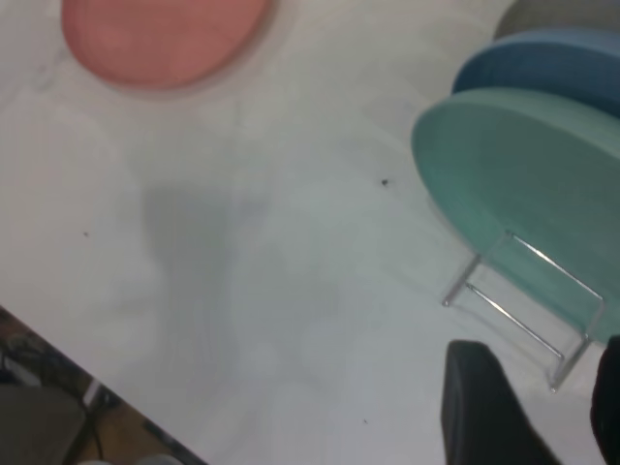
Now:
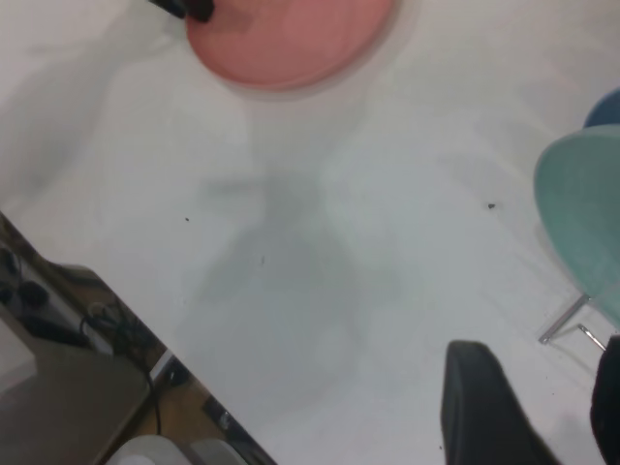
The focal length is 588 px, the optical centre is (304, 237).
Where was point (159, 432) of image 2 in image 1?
[101, 457]
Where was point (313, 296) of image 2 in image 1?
[226, 294]
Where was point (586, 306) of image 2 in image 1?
[480, 265]
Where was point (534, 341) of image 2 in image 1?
[438, 305]
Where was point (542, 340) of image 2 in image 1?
[444, 303]
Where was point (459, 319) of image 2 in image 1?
[368, 295]
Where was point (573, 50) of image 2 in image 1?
[441, 25]
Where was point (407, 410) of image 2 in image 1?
[329, 390]
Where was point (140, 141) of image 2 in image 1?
[27, 160]
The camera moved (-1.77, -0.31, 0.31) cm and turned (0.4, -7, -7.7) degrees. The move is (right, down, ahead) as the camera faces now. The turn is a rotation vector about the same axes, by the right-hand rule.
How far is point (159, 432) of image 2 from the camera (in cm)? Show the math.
In image 1: (101, 457)
Lens distortion: small
Without the rotation = (101, 457) rotated by (-0.4, 7, 7.7) degrees = (151, 430)
Shift in x = 151 - 159 = -8 px, too small to triangulate
Estimated depth: about 151.0 cm
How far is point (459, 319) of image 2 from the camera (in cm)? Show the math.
In image 1: (368, 295)
Lens distortion: small
Without the rotation = (368, 295) rotated by (-0.4, 7, 7.7) degrees = (433, 313)
Shift in x = 433 - 459 = -26 px
Pixels from centre = 433 - 304 = 129 px
Depth = (focal length * move right - pixels from centre * move ahead) / shift = (588 * (-1.77) - 129 * 0.31) / (-26) = (-1040.76 - 39.99) / (-26) = -1080.75 / (-26) = 41.6 cm
